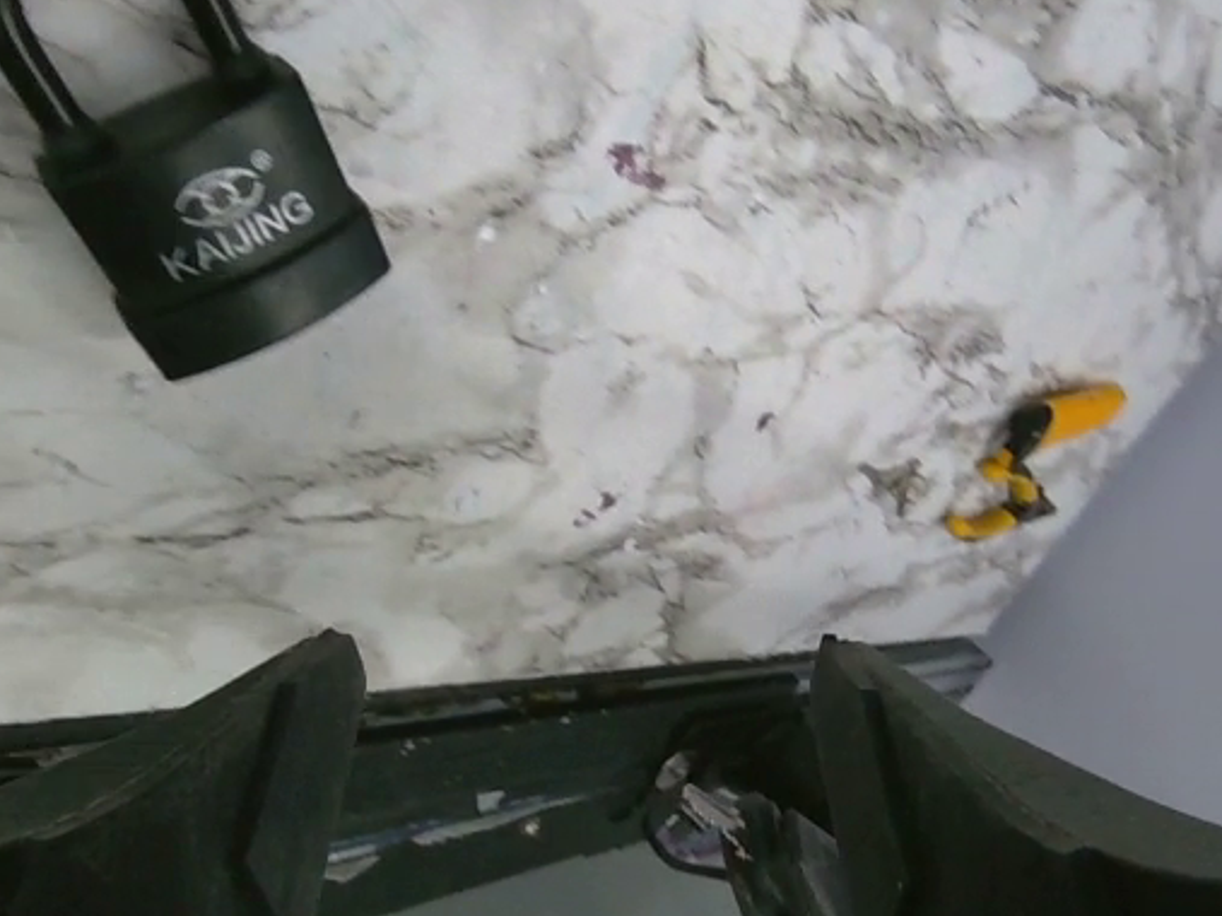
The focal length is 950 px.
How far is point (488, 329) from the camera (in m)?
0.280
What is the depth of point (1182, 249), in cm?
54.4
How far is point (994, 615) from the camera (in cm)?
77.1
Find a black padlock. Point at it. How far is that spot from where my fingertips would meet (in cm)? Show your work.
Where the fingertips would meet: pixel (582, 647), depth ≈ 14.9 cm
Black padlock: pixel (218, 213), depth ≈ 18.6 cm
Ahead = object depth - fingertip depth = 18.6 - 14.9 = 3.7 cm
Right of the fingertips ≈ -7.4 cm
Down from the fingertips ≈ -8.1 cm
Straight-line distance = √(ahead² + right² + down²) = √(3.7² + (-7.4)² + (-8.1)²) = 11.6 cm
